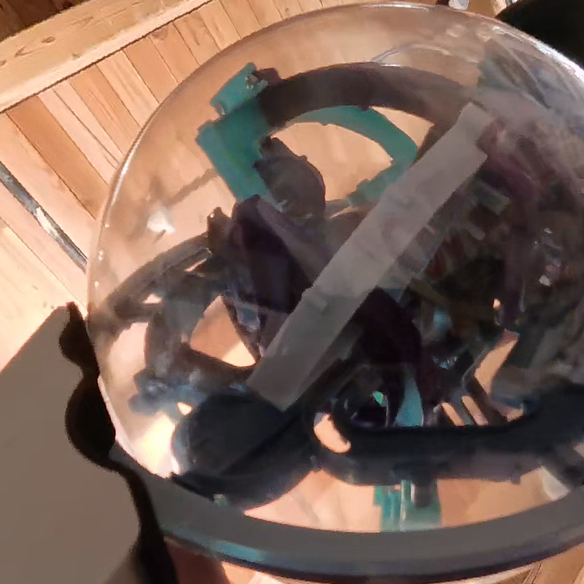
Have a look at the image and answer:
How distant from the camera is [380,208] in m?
0.11

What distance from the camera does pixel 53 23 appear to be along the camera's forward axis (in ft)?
6.39

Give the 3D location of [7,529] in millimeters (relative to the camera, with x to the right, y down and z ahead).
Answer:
(-36, 31, 76)

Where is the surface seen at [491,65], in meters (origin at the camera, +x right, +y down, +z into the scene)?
(0.045, -0.049, 0.116)

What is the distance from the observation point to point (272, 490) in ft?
0.33

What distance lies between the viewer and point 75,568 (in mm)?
69

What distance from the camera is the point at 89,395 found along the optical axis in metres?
0.10

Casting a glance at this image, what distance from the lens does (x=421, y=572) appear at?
0.09 m

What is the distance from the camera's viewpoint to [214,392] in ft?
0.36

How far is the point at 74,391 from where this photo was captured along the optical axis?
101 mm

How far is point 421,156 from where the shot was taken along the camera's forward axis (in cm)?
10.8

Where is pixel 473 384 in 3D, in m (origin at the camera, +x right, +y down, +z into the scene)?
(0.037, 0.018, 0.100)
